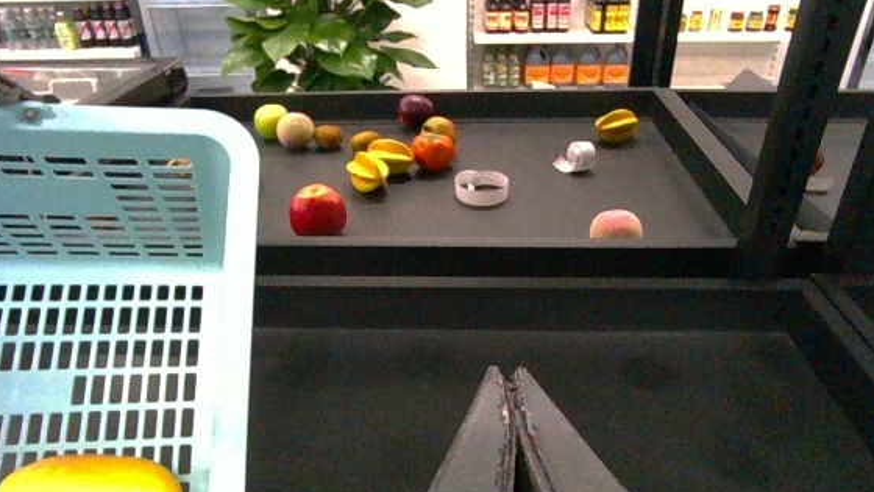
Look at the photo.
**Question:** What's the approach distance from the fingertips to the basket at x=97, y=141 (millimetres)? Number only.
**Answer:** 277

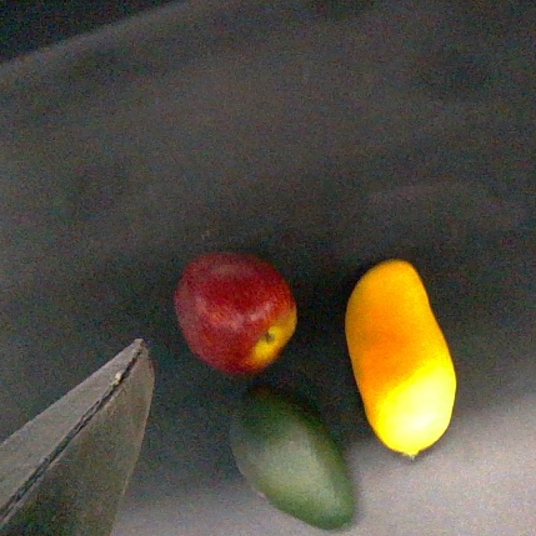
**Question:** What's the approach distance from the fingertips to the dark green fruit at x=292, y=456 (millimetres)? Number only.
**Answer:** 91

